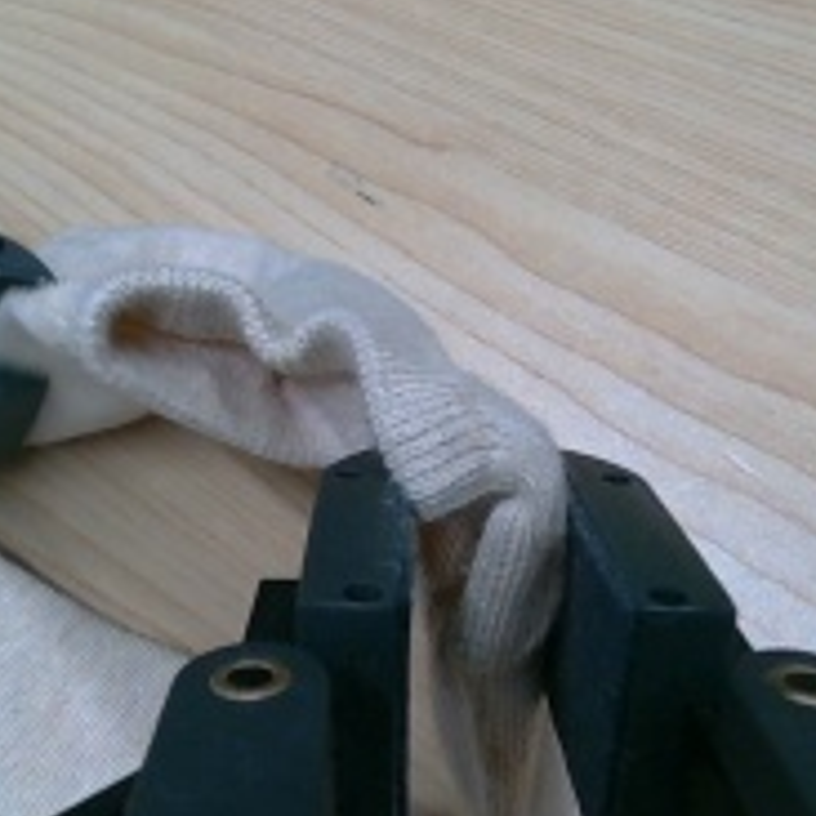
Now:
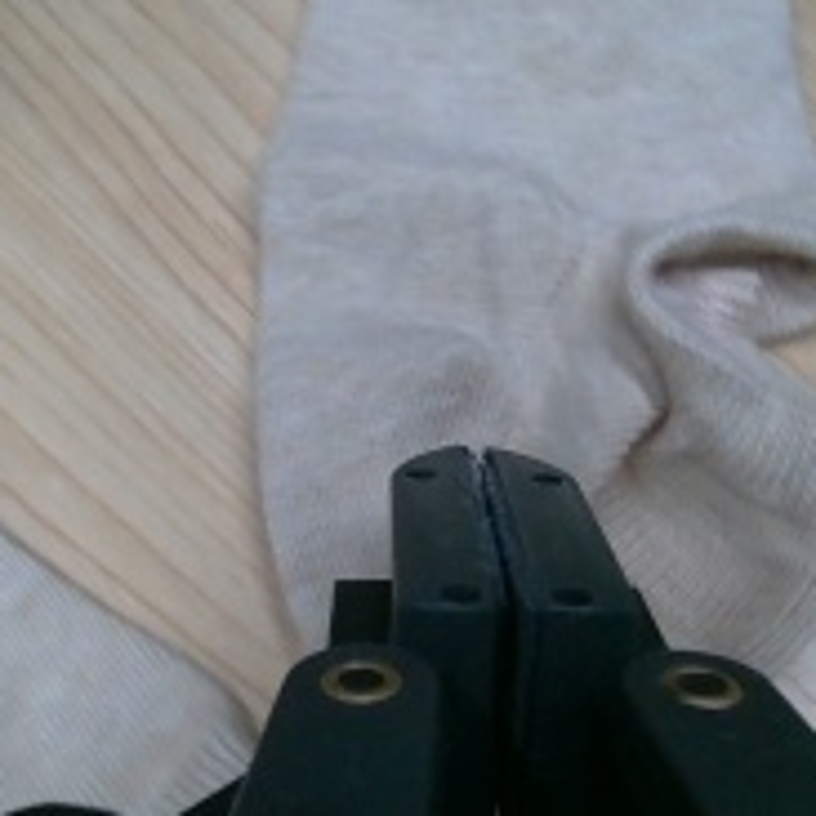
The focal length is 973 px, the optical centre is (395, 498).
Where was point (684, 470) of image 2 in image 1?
moved
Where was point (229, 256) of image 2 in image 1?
hidden
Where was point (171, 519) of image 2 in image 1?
[174, 565]
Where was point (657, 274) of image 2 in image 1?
moved
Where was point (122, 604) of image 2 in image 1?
[142, 629]
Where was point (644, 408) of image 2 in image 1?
moved
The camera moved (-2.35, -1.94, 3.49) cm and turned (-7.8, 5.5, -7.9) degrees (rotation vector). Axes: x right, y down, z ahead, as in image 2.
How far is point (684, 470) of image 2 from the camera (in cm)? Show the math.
In image 1: it moved, so can't triangulate
Depth ≈ 10.6 cm
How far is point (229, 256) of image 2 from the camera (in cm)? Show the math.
In image 1: hidden, so can't triangulate
Depth ≈ 13.9 cm
